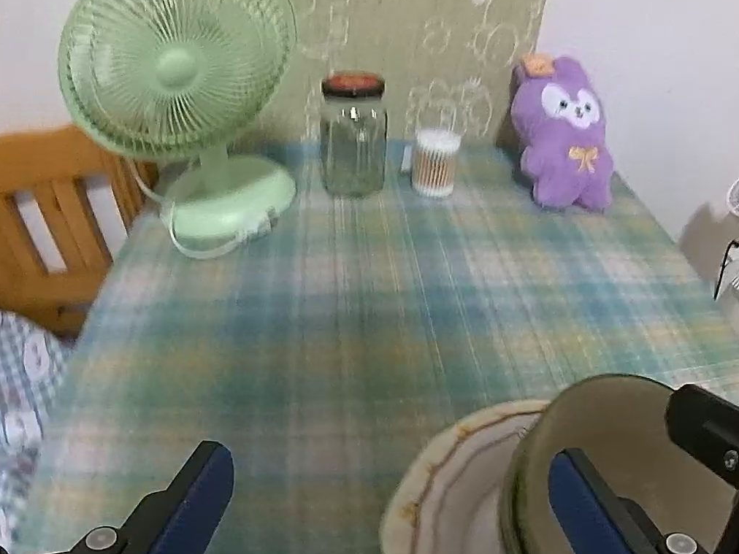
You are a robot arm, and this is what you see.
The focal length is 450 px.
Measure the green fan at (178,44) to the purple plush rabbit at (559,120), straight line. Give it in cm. Best guess: 44.5 cm.
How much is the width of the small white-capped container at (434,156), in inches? I'd put it at 2.1 in.
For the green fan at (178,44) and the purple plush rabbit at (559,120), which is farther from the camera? The purple plush rabbit, it's more distant.
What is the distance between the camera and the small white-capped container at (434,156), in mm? Roughly 502 mm from the viewpoint.
